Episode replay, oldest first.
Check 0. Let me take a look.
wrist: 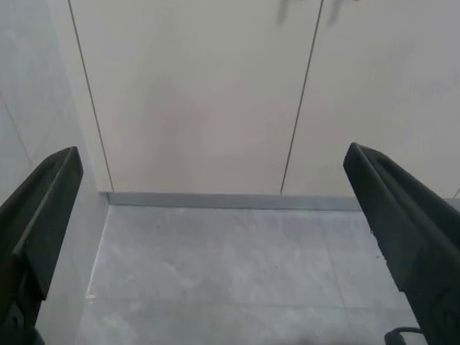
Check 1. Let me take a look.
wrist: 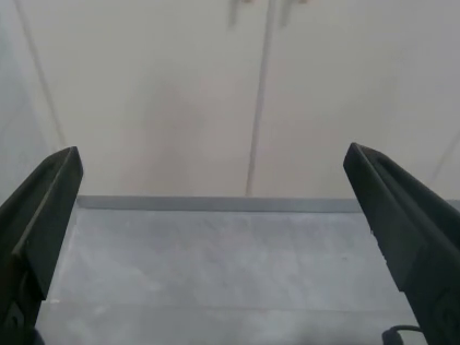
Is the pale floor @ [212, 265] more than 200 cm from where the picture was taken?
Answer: No.
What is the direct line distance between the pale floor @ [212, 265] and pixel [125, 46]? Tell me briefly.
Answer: The distance is about 52.2 cm.
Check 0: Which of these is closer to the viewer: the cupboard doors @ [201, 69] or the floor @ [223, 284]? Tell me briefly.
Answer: Should be the cupboard doors.
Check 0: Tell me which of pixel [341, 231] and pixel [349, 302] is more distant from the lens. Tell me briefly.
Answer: Pixel [341, 231] is further away.
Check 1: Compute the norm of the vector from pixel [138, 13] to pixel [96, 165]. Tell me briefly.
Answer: Somewhere around 33.9 cm.
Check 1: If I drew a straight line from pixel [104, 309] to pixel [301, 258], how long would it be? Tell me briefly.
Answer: It comes to 47.0 cm.
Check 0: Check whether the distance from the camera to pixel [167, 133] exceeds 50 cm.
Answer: Yes.
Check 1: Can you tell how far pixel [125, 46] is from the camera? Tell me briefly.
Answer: It's about 57.8 cm away.
